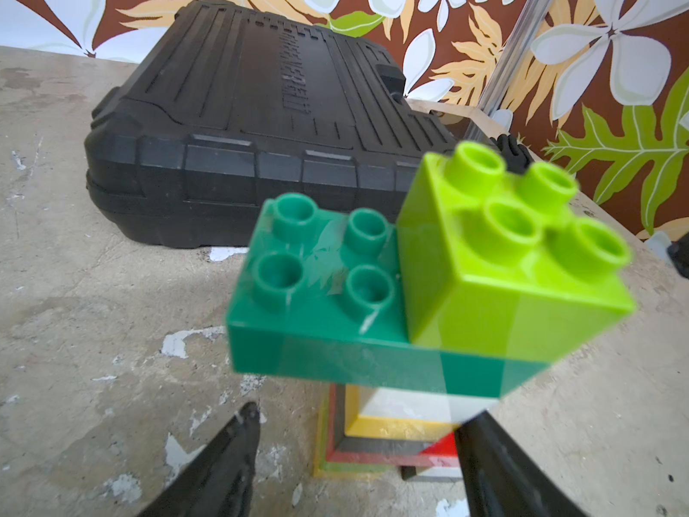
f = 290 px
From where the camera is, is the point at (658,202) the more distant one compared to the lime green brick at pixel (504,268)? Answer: yes
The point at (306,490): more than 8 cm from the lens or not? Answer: yes
